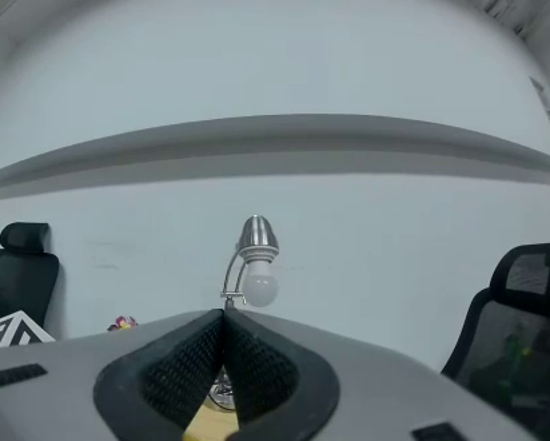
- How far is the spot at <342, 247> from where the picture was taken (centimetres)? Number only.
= 77.3
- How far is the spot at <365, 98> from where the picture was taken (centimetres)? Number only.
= 68.3
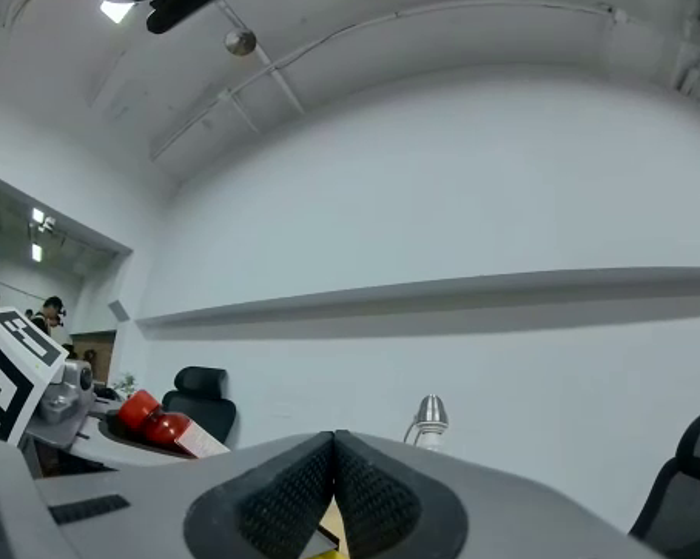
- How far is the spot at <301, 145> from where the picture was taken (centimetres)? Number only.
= 154.2
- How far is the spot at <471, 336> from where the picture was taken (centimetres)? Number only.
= 81.4
